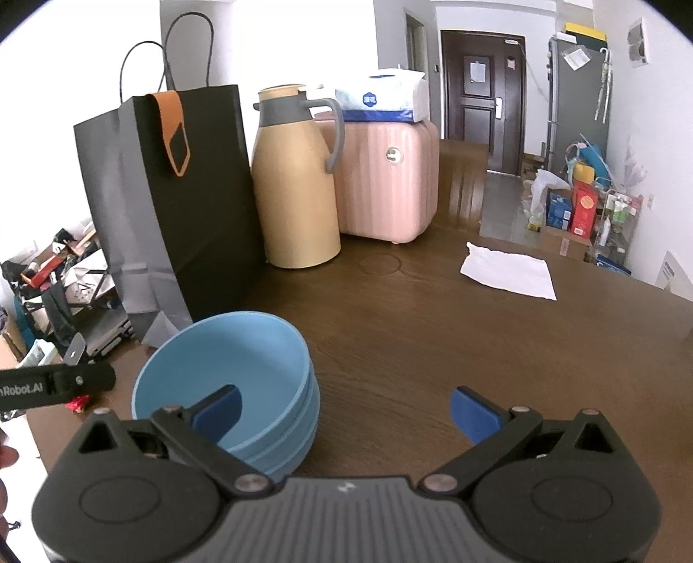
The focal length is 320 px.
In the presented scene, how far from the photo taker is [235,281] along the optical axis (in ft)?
1.542

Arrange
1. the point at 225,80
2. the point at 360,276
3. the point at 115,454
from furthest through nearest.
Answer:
the point at 225,80, the point at 360,276, the point at 115,454

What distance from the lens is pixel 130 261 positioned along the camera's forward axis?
13.17 inches

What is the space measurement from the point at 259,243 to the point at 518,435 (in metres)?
0.539

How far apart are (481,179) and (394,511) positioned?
81.5 centimetres

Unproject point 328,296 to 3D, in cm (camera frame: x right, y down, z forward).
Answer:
(-3.0, -2.5, 49.2)

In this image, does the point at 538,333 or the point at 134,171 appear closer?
the point at 134,171

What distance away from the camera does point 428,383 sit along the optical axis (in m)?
0.345

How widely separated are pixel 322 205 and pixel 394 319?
230 millimetres

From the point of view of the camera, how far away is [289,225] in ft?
1.688

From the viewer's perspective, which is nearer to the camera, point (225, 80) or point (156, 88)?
point (156, 88)

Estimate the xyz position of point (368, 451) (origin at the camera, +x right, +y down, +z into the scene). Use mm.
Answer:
(20, 132, 285)

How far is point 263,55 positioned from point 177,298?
10.871ft

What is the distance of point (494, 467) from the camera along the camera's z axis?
2.41 inches

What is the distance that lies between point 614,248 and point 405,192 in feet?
6.288

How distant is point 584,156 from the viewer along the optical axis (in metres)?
1.797

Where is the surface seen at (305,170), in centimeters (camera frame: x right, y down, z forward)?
(-6.7, -22.3, 46.7)

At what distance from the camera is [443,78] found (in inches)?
141.12

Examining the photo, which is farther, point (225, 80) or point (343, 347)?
point (225, 80)

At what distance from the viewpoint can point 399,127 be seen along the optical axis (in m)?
0.456

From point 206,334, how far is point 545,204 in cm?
231.6

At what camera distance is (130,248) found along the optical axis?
0.325m

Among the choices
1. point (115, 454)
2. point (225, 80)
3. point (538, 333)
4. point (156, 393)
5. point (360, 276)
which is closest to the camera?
point (115, 454)
